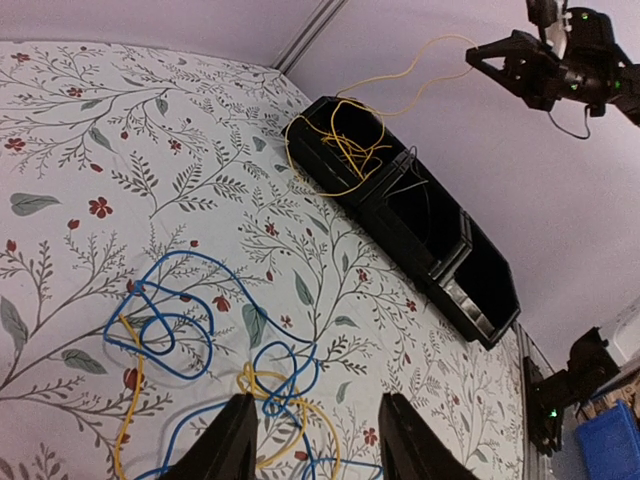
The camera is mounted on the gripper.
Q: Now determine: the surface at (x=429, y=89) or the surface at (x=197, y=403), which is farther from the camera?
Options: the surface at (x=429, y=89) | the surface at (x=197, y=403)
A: the surface at (x=429, y=89)
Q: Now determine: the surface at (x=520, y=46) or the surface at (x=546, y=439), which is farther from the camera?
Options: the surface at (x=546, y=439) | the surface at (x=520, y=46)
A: the surface at (x=546, y=439)
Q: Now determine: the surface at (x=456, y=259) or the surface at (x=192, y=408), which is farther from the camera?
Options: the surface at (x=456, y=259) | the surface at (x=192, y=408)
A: the surface at (x=456, y=259)
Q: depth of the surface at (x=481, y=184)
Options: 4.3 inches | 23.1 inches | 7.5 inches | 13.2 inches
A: 23.1 inches
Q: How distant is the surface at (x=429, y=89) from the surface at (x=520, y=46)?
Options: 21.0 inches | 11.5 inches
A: 11.5 inches
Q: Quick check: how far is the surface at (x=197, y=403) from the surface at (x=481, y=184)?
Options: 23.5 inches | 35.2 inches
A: 23.5 inches
